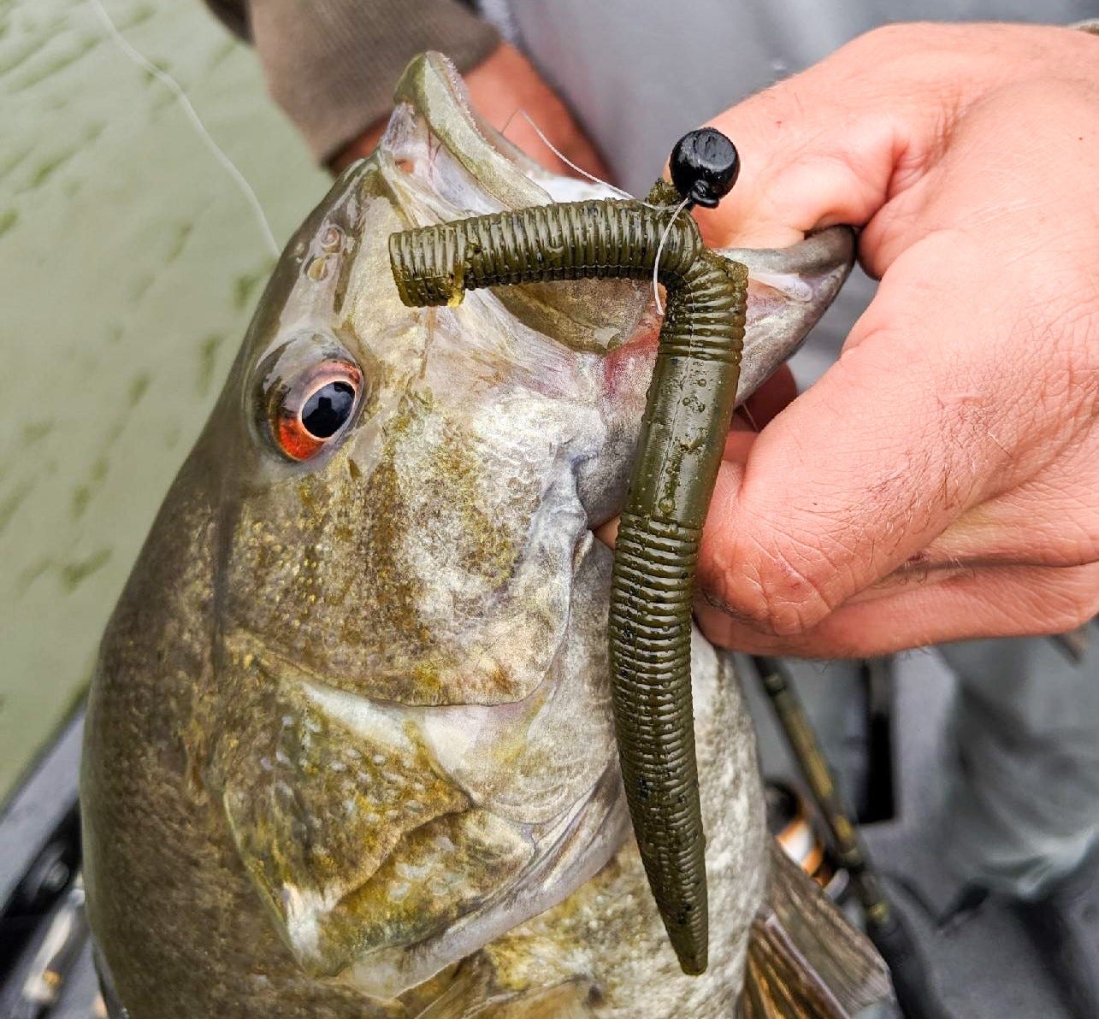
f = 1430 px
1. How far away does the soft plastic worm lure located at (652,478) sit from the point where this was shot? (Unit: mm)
Seen from the camera, the soft plastic worm lure located at (652,478) lies at a depth of 177 millimeters.
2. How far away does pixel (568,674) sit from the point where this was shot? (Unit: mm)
Seen from the camera, pixel (568,674) lies at a depth of 195 millimeters.
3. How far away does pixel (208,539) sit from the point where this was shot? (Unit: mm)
Seen from the camera, pixel (208,539) lies at a depth of 209 millimeters.
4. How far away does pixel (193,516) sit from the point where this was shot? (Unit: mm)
Seen from the camera, pixel (193,516) lies at a depth of 213 millimeters.
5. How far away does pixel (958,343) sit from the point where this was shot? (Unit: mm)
Seen from the camera, pixel (958,343) lies at a depth of 189 millimeters.
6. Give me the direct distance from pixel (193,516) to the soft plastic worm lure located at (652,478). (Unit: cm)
Between pixel (193,516) and the soft plastic worm lure located at (652,478), the distance is 7.6 centimeters.
